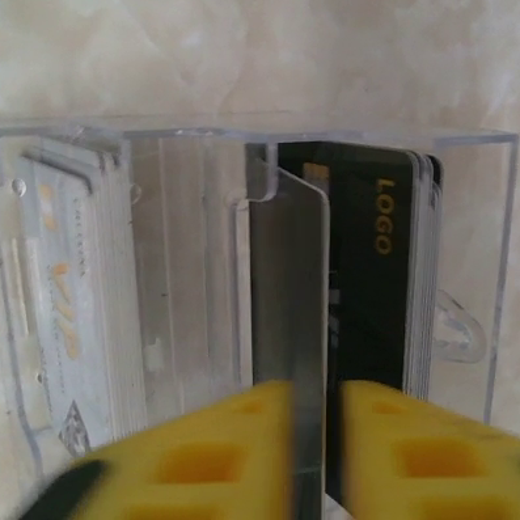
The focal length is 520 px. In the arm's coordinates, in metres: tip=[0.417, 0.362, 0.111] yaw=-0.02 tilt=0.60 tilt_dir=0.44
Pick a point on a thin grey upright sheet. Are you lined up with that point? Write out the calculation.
Thin grey upright sheet: pixel (291, 286)
Spot straight below the gripper: (233, 329)
Error right in the picture ≈ 0.006 m
Error up in the picture ≈ 0.015 m
Picture right, in the arm's axes = (cos(yaw), sin(yaw)) = (cos(-0.02), sin(-0.02)) = (1.000, -0.020)
Picture up, in the arm's axes = (-sin(yaw), cos(yaw)) = (0.020, 1.000)
Move = error right * picture right + error up * picture up = 0.006 * (1.000, -0.020) + 0.015 * (0.020, 1.000) = (0.006, 0.015) m
New position = tip + move = (0.417, 0.362) + (0.006, 0.015) = (0.423, 0.377) m
Distance to move = sqrt(0.006^2 + 0.015^2) = 0.016 m
Lined up (within 0.02 m)? 0.016 < 0.02, so yes
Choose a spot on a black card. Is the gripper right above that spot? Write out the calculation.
Black card: pixel (381, 271)
Spot straight below the gripper: (233, 329)
Error right in the picture ≈ 0.018 m
Error up in the picture ≈ 0.020 m
Picture right, in the arm's axes = (cos(yaw), sin(yaw)) = (cos(-0.02), sin(-0.02)) = (1.000, -0.020)
Picture up, in the arm's axes = (-sin(yaw), cos(yaw)) = (0.020, 1.000)
Move = error right * picture right + error up * picture up = 0.018 * (1.000, -0.020) + 0.020 * (0.020, 1.000) = (0.018, 0.020) m
New position = tip + move = (0.417, 0.362) + (0.018, 0.020) = (0.435, 0.382) m
Distance to move = sqrt(0.018^2 + 0.020^2) = 0.027 m
Lined up (within 0.02 m)? 0.027 >= 0.02, so no
